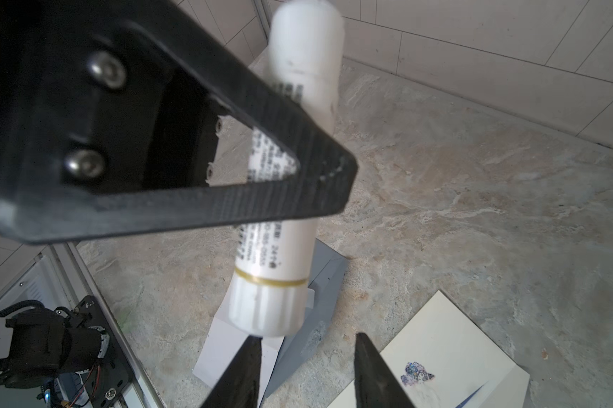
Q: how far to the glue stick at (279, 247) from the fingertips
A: 1.9 in
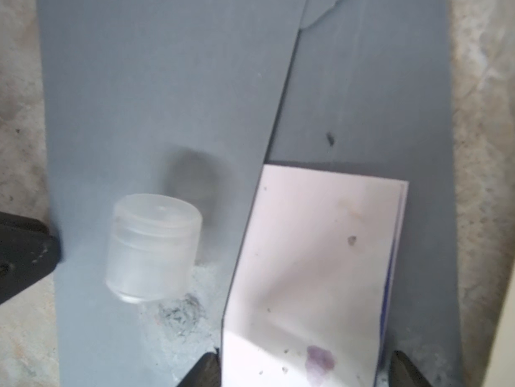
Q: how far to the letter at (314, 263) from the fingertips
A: 1.4 in
